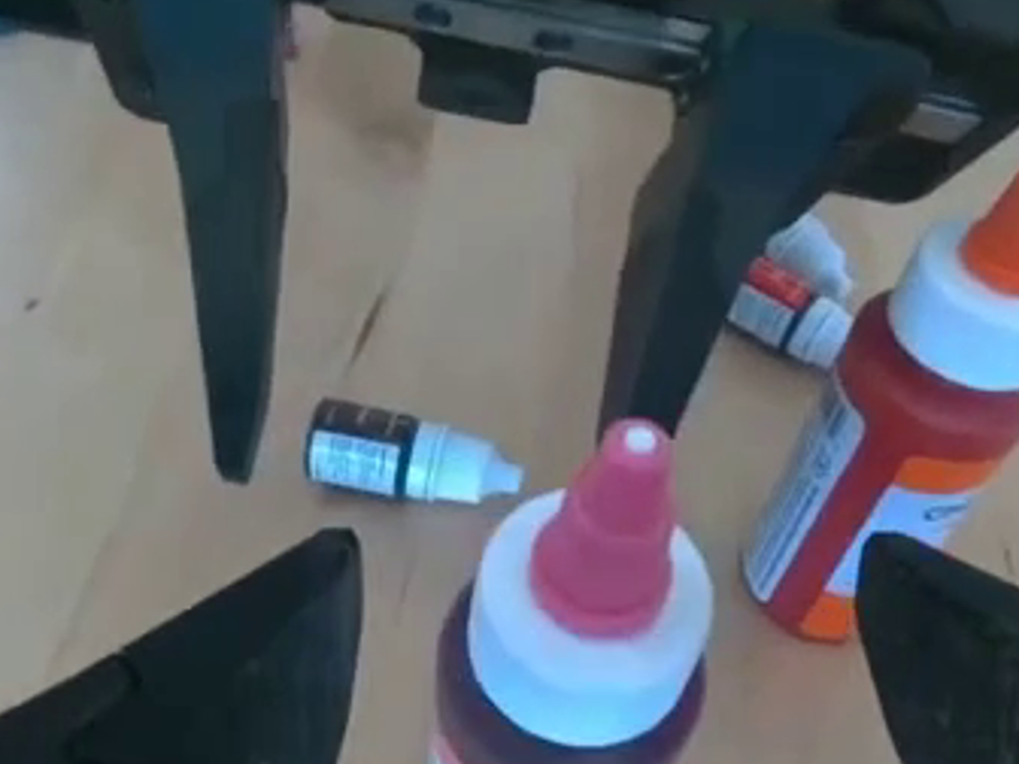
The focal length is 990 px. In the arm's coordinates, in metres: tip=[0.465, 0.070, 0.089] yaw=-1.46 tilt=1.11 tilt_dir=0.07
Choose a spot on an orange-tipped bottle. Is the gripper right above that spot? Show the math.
Orange-tipped bottle: pixel (926, 398)
Spot straight below the gripper: (626, 594)
Offset right in the picture ~ 0.055 m
Offset up in the picture ~ 0.051 m
Picture right, in the arm's axes = (cos(yaw), sin(yaw)) = (cos(-1.46), sin(-1.46)) = (0.111, -0.994)
Picture up, in the arm's axes = (-sin(yaw), cos(yaw)) = (0.994, 0.111)
Move = offset right * picture right + offset up * picture up = 0.055 * (0.111, -0.994) + 0.051 * (0.994, 0.111) = (0.057, -0.049) m
Goal = tip + move = (0.465, 0.070) + (0.057, -0.049) = (0.522, 0.021) m
Distance to move = sqrt(0.057**2 + (-0.049)**2) = 0.075 m
Lined up (within 0.02 m)? 0.075 >= 0.02, so no
